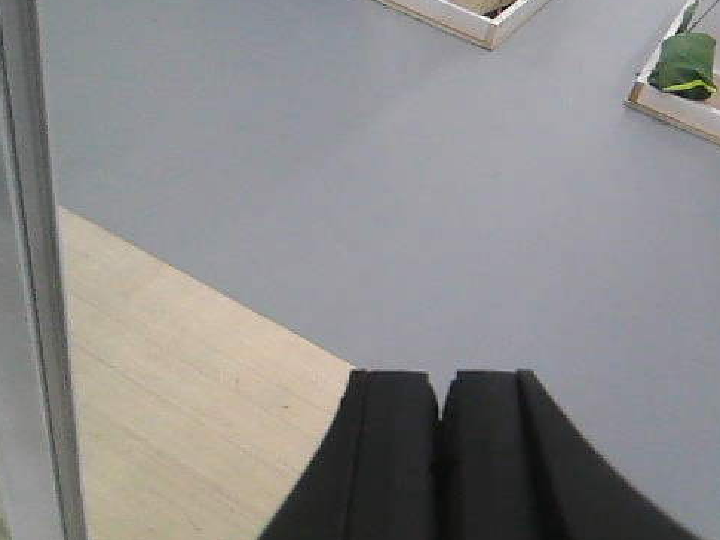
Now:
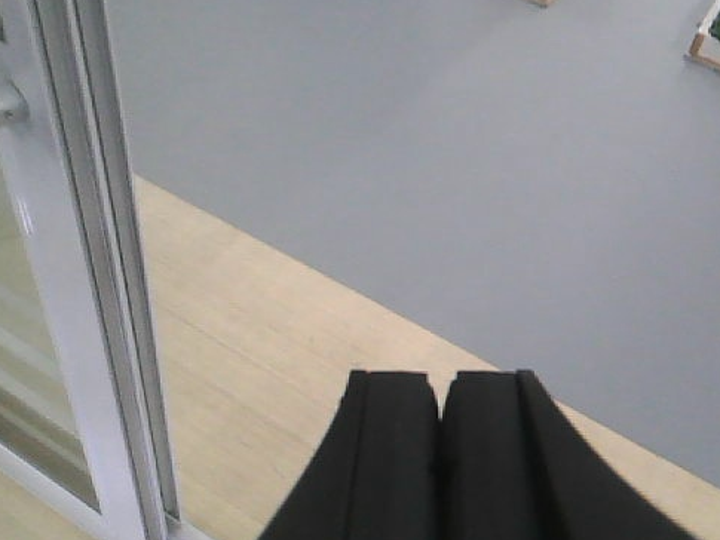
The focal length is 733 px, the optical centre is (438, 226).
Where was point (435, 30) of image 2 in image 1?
[380, 67]
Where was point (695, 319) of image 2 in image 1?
[634, 362]
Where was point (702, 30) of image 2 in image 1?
[642, 79]
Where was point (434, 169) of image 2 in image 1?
[374, 206]
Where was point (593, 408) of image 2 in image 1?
hidden
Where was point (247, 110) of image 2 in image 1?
[180, 139]
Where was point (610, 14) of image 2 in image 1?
[553, 60]
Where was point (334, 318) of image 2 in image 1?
[263, 357]
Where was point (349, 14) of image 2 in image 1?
[293, 47]
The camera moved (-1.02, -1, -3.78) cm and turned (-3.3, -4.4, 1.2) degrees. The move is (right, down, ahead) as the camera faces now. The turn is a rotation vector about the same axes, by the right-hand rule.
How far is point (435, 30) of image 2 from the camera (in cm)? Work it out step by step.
In image 1: (380, 67)
Lens distortion: small
Without the rotation = (380, 67) rotated by (3.3, 4.4, -1.2) degrees = (432, 23)
Disparity in y = 23 - 30 = -7 px, too small to triangulate
Depth by eye ≈ 229.5 cm
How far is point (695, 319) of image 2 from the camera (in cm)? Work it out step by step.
In image 1: (634, 362)
Lens distortion: small
Without the rotation = (634, 362) rotated by (3.3, 4.4, -1.2) degrees = (696, 317)
Disparity in y = 317 - 319 = -2 px, too small to triangulate
Depth by eye ≈ 157.1 cm
